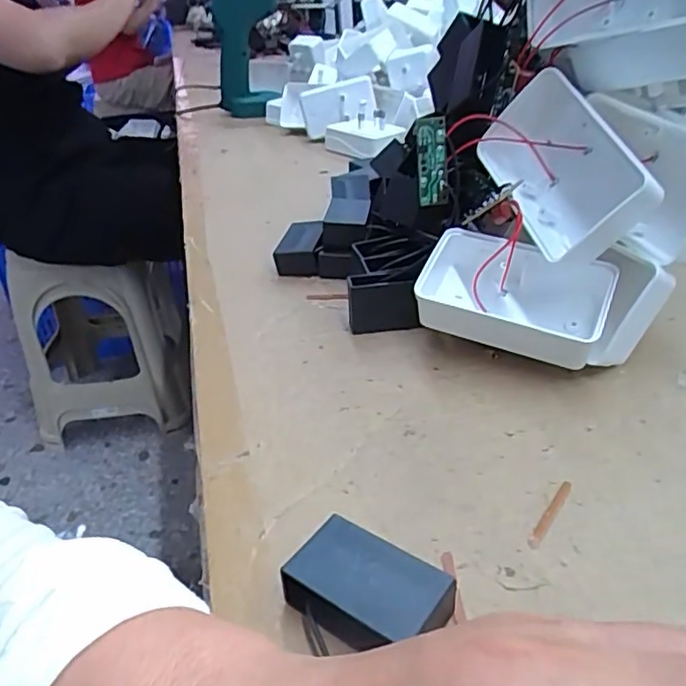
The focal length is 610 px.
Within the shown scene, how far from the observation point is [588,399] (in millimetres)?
289

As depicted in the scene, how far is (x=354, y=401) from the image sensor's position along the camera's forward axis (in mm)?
293

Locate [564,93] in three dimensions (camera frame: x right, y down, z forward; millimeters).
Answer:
(112, -126, 309)

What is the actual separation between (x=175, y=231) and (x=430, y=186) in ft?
2.997

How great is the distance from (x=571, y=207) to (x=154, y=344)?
4.280ft

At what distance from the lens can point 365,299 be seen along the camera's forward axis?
0.341 meters

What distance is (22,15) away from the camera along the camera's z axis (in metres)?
0.957

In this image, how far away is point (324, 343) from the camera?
0.341 m

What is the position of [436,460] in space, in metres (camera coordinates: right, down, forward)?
(0.039, 0.049, 0.258)

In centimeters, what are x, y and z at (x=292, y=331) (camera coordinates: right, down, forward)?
(-3.0, -0.6, 35.7)

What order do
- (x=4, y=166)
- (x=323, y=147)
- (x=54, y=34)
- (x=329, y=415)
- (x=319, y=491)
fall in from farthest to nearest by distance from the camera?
(x=4, y=166) → (x=54, y=34) → (x=323, y=147) → (x=329, y=415) → (x=319, y=491)

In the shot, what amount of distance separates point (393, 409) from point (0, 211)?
4.019 feet

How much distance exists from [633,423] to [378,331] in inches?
5.48

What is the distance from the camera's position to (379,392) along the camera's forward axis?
0.300 meters

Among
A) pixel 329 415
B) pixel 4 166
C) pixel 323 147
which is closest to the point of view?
pixel 329 415

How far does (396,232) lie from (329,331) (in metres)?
0.077

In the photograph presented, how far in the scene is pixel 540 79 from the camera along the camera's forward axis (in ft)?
1.010

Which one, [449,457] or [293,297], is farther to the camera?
[293,297]

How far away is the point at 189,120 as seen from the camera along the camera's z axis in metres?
0.924

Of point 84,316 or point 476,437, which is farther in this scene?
point 84,316

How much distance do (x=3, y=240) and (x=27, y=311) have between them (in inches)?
7.31

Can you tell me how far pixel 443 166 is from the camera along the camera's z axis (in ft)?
1.111

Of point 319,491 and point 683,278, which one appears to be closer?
point 319,491
